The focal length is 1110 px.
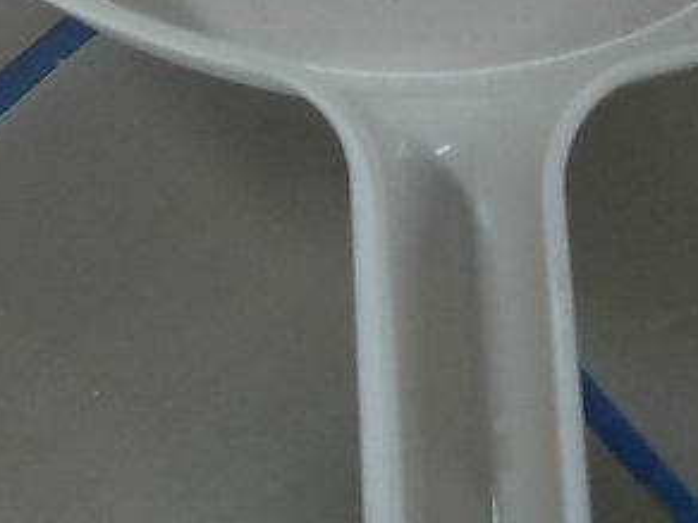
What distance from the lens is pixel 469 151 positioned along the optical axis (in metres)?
0.160

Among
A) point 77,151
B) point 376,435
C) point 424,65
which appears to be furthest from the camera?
point 77,151

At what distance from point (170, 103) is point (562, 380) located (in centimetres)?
21.4

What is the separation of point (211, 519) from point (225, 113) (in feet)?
0.402

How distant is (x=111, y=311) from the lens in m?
0.336

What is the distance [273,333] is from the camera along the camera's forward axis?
33.6 cm

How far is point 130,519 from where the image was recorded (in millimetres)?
338

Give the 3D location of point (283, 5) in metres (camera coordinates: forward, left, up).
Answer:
(0.215, 0.013, 0.050)

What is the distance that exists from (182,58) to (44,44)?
7.09 inches

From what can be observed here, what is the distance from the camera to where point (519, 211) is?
15.5 centimetres

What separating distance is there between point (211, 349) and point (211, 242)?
0.032 metres

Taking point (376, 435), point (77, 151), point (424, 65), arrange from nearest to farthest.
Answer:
point (376, 435) < point (424, 65) < point (77, 151)

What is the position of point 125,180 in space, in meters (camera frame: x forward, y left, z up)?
(0.335, 0.067, 0.024)

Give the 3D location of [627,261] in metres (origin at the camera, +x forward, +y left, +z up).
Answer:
(0.337, -0.085, 0.000)

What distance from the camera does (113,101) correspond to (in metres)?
0.334

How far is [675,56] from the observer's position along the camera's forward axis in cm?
16.8

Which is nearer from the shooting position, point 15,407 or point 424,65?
point 424,65

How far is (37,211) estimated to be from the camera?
1.099 feet

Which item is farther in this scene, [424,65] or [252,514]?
[252,514]

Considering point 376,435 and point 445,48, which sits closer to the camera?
point 376,435

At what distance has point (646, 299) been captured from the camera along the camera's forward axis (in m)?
0.337

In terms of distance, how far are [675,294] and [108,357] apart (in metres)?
0.173
